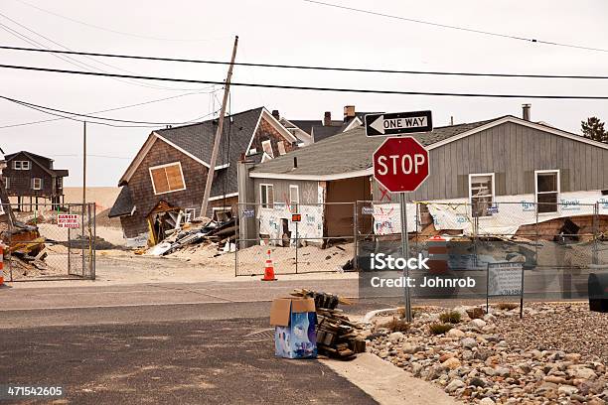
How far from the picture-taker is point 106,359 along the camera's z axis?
1178 cm

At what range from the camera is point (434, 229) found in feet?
104

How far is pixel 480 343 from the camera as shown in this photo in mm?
12430

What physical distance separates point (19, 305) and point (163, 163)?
40.2m

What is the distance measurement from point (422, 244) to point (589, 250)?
19.7ft

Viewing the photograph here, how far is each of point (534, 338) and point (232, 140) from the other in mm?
48920

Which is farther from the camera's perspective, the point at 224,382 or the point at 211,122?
the point at 211,122

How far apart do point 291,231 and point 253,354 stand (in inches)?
956

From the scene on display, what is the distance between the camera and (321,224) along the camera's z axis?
34.2m

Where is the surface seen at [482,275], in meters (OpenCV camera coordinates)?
(4.95, 2.03, 25.70)

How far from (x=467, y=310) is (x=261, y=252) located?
21.5 metres

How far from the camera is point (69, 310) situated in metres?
18.8

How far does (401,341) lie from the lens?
13430 millimetres

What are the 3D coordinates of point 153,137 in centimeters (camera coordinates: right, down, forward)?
(-965, -417, 5944)

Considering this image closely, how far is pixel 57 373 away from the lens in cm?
1065

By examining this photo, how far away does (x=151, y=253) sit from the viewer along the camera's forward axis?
4603 centimetres

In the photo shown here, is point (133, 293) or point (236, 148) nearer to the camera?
point (133, 293)

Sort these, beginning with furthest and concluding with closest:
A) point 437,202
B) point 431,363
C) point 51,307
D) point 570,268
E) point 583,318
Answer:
1. point 437,202
2. point 570,268
3. point 51,307
4. point 583,318
5. point 431,363

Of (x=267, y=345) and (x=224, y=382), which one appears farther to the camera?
(x=267, y=345)

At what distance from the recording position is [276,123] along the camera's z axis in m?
63.4

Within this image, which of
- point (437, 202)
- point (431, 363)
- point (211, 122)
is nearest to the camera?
point (431, 363)

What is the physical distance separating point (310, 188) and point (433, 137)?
5.31 m

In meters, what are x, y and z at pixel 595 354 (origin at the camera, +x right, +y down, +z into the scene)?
(3.45, 1.80, 10.96)
